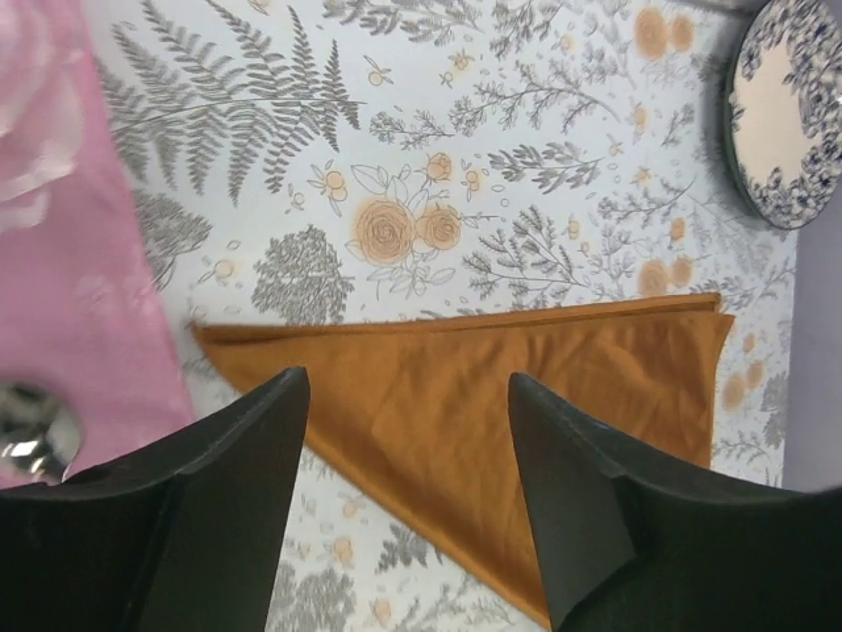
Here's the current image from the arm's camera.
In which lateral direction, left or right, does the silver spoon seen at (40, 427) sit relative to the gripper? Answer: The silver spoon seen at (40, 427)? left.
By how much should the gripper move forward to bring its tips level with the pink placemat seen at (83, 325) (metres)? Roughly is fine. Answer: Around 0.07 metres to go.
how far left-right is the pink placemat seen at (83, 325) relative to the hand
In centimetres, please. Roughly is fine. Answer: Approximately 15 centimetres left.
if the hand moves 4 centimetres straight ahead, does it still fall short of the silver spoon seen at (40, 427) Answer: no
